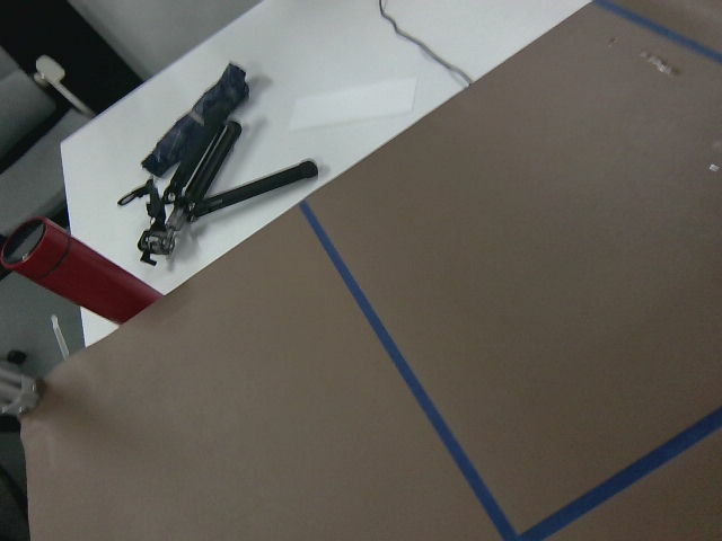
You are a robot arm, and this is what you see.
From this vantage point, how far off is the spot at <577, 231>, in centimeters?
About 46 centimeters
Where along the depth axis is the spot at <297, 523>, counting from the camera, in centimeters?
About 43 centimeters
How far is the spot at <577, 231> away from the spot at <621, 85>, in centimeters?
About 18 centimeters
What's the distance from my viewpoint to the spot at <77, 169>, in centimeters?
About 109 centimeters
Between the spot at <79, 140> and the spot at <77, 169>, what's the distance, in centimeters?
About 11 centimeters
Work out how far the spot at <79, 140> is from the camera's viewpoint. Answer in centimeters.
About 116 centimeters
